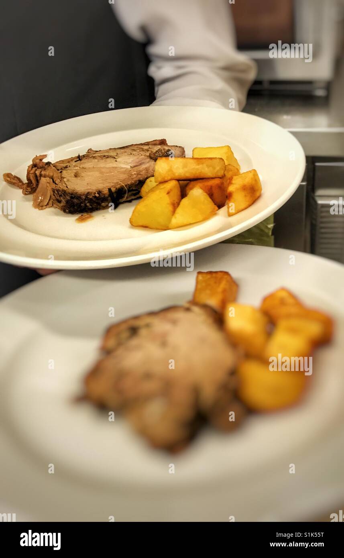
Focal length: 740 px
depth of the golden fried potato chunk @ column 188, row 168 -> 61.4 cm
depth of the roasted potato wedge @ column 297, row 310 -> 47.2 cm
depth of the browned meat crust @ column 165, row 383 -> 42.0 cm
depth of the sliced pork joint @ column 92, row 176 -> 65.7 cm
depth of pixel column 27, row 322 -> 50.0 cm
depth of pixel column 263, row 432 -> 42.0 cm
